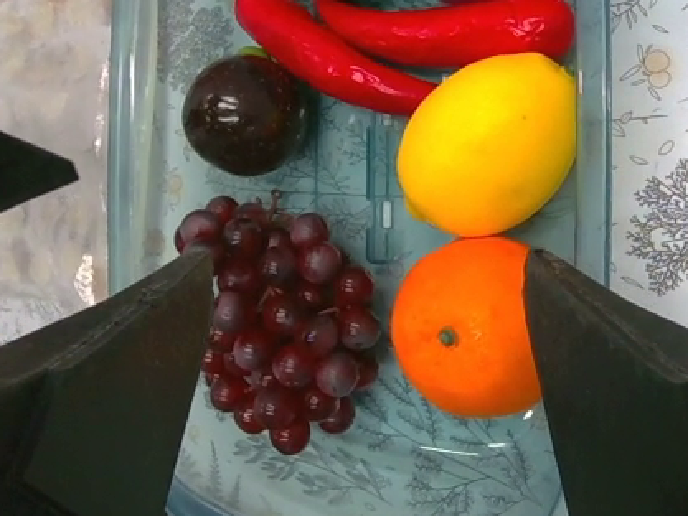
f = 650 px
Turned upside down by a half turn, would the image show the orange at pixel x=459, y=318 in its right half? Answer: No.
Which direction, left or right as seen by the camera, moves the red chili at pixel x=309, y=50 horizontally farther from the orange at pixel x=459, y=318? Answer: Left.
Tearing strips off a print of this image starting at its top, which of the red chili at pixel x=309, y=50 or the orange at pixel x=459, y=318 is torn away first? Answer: The red chili.
